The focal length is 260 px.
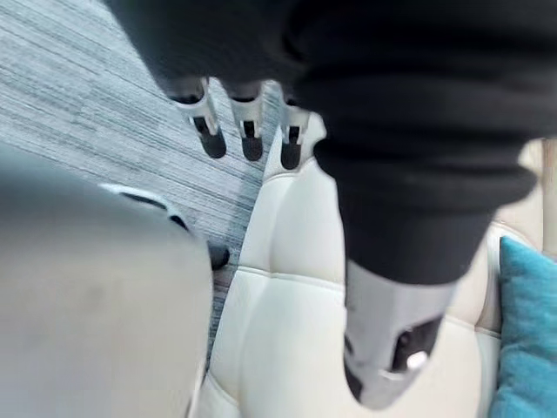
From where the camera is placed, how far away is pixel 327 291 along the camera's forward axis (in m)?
0.315

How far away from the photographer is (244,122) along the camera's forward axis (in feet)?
0.487

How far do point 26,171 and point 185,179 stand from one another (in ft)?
1.546

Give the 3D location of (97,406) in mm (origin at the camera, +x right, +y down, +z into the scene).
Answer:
(-90, 91, 125)

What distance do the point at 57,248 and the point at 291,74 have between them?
130 millimetres

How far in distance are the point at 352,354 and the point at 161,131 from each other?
0.619 meters

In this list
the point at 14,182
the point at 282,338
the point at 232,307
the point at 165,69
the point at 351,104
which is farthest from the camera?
the point at 232,307

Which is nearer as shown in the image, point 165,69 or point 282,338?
point 165,69

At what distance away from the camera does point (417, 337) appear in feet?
0.205

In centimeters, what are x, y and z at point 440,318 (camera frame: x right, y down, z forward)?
(3.6, 2.3, 6.1)

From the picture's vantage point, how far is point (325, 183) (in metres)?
0.386

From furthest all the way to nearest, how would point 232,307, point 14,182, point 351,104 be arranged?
point 232,307 → point 14,182 → point 351,104

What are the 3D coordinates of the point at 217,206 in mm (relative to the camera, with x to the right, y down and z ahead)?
(-158, -24, 604)

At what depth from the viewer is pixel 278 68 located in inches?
2.51

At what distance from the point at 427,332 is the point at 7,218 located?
16.1 cm

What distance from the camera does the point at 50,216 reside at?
12.1 cm

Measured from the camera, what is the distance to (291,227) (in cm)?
41.7

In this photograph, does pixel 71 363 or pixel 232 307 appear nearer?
pixel 71 363

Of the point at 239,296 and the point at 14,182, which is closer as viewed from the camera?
the point at 14,182

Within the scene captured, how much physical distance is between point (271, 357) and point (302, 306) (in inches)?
3.13

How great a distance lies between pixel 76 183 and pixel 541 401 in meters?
0.540

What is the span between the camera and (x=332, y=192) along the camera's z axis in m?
0.370

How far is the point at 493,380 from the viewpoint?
1.175ft
